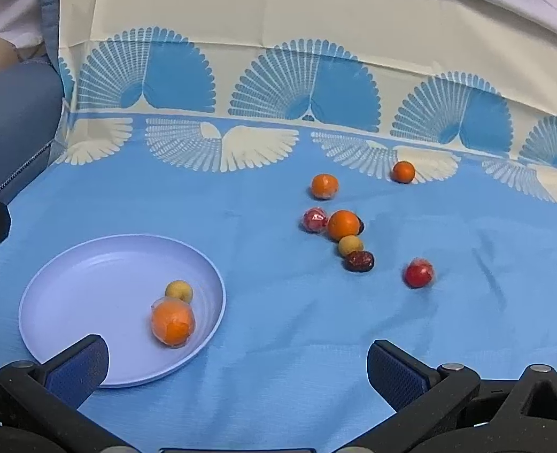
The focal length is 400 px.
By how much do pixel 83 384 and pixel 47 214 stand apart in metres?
0.465

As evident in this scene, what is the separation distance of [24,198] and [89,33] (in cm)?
34.4

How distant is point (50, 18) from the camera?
616 mm

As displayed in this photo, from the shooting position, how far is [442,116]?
27.83 inches

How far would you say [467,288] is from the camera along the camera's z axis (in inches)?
16.27

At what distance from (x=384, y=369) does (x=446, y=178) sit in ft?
1.894

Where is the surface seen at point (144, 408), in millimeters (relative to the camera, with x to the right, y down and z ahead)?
(-102, 141, 275)

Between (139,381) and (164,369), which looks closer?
(139,381)

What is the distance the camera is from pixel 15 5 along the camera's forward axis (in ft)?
1.953

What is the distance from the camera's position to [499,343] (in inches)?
13.62

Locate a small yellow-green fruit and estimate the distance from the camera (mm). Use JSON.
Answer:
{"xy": [178, 290], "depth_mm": 358}

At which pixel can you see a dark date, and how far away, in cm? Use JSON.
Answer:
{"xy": [358, 260], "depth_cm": 42.8}

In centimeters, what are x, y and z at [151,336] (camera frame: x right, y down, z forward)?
(-11.2, 9.7, 33.3)

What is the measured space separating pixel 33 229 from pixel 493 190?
2.316 feet

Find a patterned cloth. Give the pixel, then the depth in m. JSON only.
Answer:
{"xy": [294, 49], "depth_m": 0.661}

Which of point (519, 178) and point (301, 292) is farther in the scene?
point (519, 178)

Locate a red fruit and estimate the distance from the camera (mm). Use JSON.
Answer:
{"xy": [418, 272], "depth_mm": 411}

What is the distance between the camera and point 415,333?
1.166 ft

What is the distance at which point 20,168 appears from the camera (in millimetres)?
522

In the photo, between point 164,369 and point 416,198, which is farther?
point 416,198

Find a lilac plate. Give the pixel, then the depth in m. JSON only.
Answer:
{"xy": [82, 284], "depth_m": 0.372}

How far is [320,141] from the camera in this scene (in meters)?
0.688
